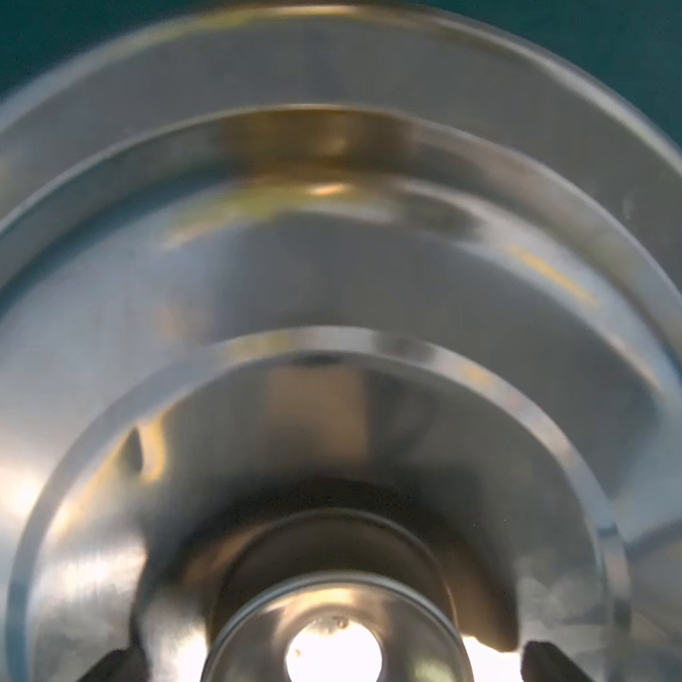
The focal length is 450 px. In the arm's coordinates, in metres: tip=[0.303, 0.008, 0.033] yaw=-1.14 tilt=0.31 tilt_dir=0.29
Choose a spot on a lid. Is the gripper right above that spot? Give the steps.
Lid: pixel (186, 243)
Going straight down, the gripper lands at: (335, 634)
Gap right in the image ~ -0.032 m
Gap up in the image ~ 0.077 m
Image right, in the arm's axes = (cos(yaw), sin(yaw)) = (cos(-1.14), sin(-1.14)) = (0.418, -0.909)
Image up, in the arm's axes = (-sin(yaw), cos(yaw)) = (0.909, 0.418)
Move = gap right * image right + gap up * image up = -0.032 * (0.418, -0.909) + 0.077 * (0.909, 0.418) = (0.057, 0.061) m
Target = tip + move = (0.303, 0.008) + (0.057, 0.061) = (0.360, 0.069) m
Length of the move = sqrt(0.057**2 + 0.061**2) = 0.083 m
Lined up (within 0.02 m)? 0.083 >= 0.02, so no
